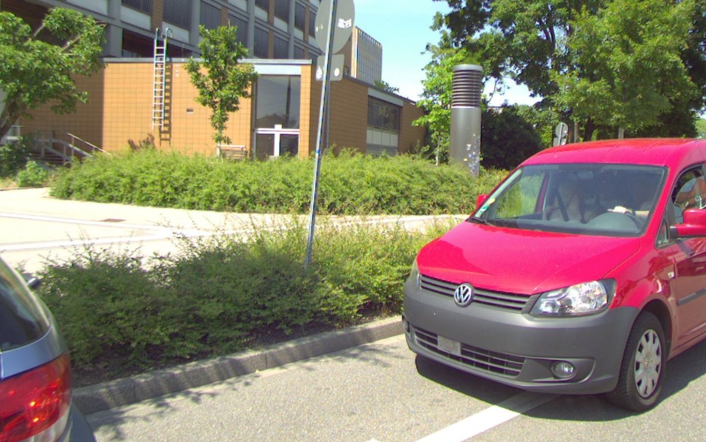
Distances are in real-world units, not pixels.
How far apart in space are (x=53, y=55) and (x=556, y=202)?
65.1 feet

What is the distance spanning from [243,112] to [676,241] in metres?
20.2

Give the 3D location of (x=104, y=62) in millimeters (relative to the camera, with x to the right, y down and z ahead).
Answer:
(-10707, -6530, 23877)

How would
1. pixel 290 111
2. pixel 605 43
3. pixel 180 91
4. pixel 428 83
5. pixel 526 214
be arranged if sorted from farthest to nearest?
pixel 290 111 > pixel 180 91 > pixel 428 83 > pixel 605 43 > pixel 526 214

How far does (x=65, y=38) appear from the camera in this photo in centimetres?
2098

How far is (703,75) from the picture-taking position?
31088 mm

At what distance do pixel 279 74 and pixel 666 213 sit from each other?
19.9 meters

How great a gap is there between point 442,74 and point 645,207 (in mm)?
17877

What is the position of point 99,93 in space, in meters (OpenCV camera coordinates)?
(-10.96, -5.28, 24.10)

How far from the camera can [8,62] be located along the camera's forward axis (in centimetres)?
1856

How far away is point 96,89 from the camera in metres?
24.1

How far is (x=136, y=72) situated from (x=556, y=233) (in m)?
23.0

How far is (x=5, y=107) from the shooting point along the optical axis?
20762 millimetres

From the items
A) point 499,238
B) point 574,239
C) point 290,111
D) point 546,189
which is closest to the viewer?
point 574,239

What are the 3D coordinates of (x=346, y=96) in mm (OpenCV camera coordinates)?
(-306, -5388, 25272)

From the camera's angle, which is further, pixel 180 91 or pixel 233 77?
pixel 180 91

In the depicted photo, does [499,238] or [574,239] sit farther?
[499,238]

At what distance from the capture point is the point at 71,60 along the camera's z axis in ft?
64.1

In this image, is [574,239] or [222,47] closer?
[574,239]

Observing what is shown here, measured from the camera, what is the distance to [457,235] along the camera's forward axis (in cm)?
452

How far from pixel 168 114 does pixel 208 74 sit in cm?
787

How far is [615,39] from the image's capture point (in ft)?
34.0

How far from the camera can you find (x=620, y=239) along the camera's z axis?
12.6 ft
